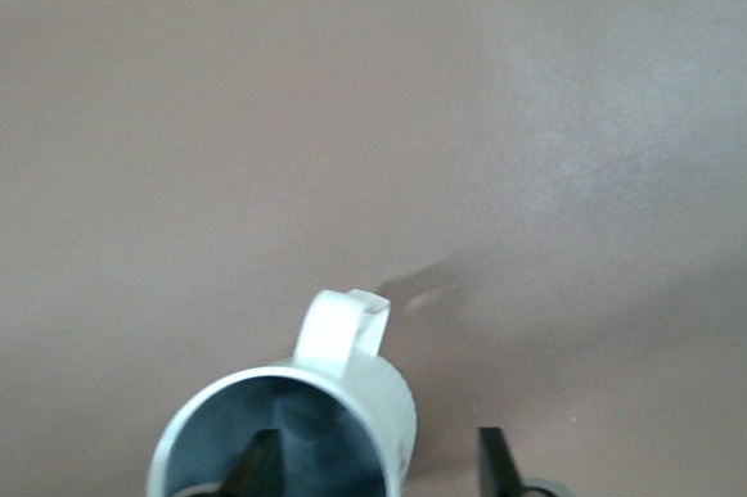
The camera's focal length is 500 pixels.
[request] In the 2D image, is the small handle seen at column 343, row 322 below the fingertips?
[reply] no
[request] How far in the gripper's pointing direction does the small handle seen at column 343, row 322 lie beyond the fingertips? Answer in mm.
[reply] 9 millimeters
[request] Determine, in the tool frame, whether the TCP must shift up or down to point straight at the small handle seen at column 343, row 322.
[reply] up
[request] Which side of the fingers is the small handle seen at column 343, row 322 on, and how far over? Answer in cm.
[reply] 1.3 centimeters left
